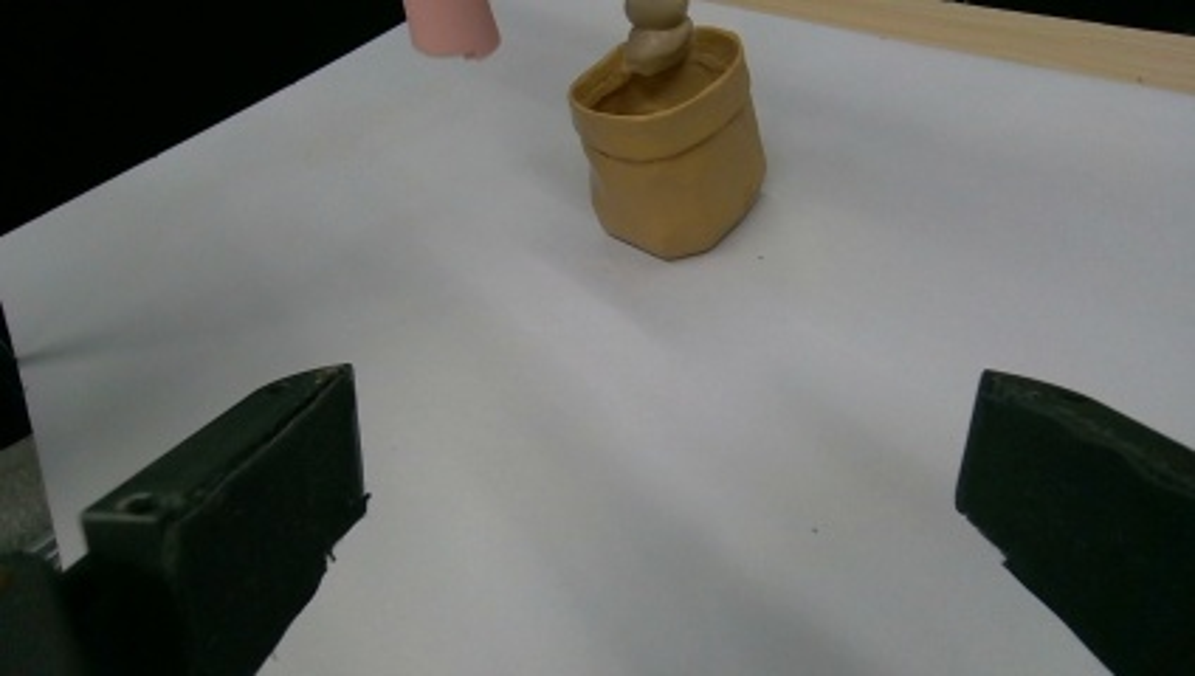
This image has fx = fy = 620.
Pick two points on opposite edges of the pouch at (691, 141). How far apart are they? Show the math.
Real size ≈ 7.5 cm
Endpoints: (589, 166), (756, 126)
Size in pixels = √((756 − 589)² + (166 − 126)²) = 172 px
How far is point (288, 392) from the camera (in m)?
0.078
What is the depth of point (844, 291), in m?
0.255
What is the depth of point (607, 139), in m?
0.245
